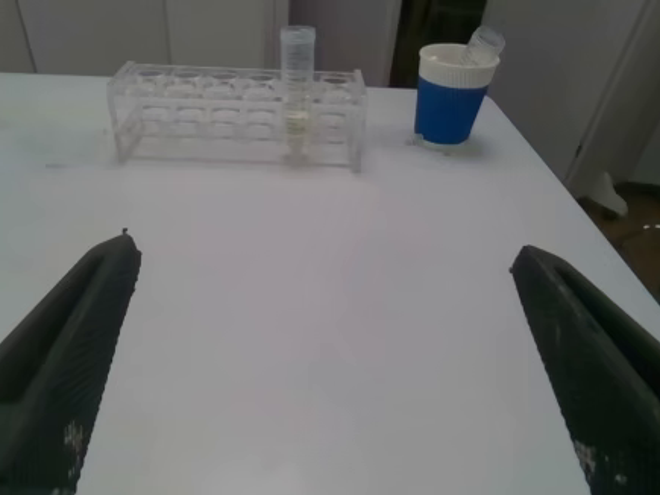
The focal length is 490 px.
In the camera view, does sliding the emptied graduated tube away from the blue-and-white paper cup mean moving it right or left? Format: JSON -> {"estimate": "left"}
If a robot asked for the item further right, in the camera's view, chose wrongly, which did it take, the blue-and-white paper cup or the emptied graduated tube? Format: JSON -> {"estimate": "the emptied graduated tube"}
